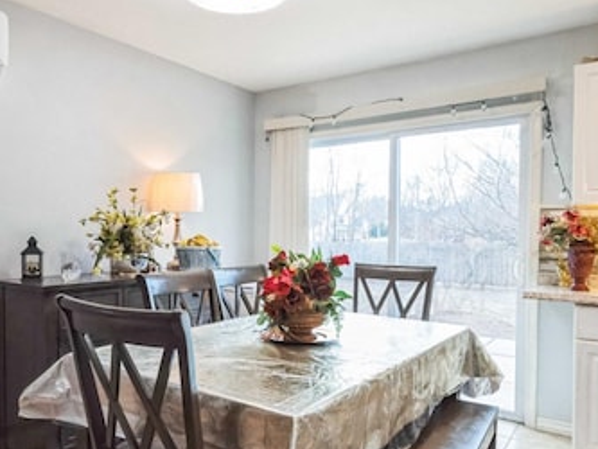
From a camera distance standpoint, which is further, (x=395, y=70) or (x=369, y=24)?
(x=395, y=70)

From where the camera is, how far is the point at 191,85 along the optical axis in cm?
380

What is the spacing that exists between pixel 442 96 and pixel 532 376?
1910 millimetres

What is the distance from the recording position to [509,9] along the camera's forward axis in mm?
3027

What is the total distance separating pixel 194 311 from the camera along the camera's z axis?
9.26 ft

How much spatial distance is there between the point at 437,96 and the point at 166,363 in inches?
120

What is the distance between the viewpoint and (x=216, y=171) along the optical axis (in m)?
4.05

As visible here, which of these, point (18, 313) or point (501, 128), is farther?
point (501, 128)

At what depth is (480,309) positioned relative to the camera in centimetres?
365

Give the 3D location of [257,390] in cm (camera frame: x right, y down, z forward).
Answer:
(-11, 44, 132)

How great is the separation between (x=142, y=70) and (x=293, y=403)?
2793 millimetres

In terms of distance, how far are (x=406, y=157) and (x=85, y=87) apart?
2.31 metres

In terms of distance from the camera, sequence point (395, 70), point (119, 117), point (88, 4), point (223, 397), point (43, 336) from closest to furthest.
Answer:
point (223, 397), point (43, 336), point (88, 4), point (119, 117), point (395, 70)

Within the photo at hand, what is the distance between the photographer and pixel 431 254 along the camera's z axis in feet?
12.5

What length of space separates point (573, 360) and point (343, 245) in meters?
1.74

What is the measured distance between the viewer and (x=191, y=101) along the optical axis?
379cm

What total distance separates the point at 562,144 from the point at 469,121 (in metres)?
0.57

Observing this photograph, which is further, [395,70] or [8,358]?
[395,70]

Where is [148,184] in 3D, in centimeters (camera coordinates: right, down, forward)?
(-103, -27, 334)

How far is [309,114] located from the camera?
4.23 metres

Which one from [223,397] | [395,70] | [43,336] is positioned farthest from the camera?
[395,70]

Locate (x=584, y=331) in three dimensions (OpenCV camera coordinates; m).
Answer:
(1.41, 0.55, 2.77)

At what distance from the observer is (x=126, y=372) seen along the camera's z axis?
135cm
